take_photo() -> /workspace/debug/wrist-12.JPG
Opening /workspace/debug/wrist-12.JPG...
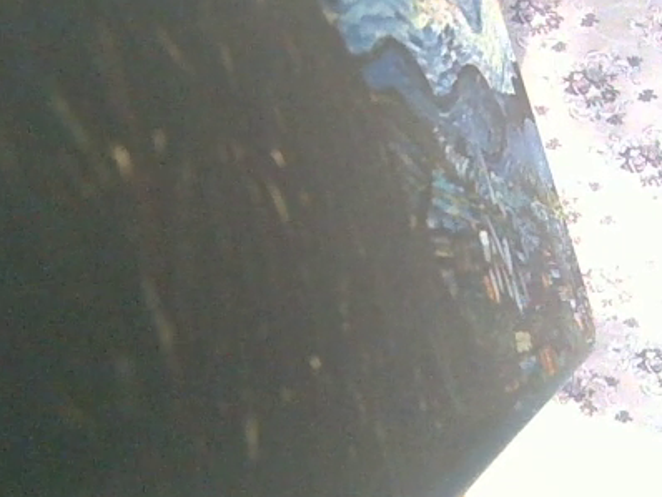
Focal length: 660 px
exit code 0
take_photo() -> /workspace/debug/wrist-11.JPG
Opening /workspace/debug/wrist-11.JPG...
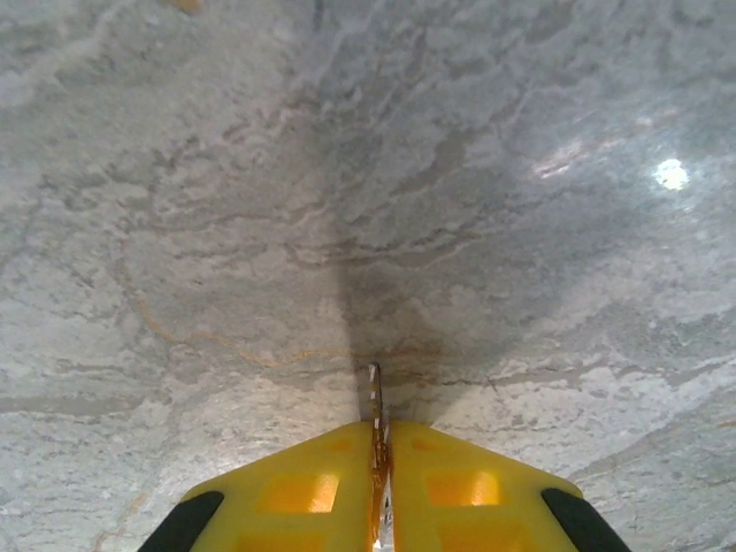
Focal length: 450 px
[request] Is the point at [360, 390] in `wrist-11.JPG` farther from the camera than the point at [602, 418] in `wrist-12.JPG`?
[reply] No.
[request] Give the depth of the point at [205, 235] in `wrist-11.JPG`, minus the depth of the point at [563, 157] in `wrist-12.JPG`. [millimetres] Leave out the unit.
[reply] -576
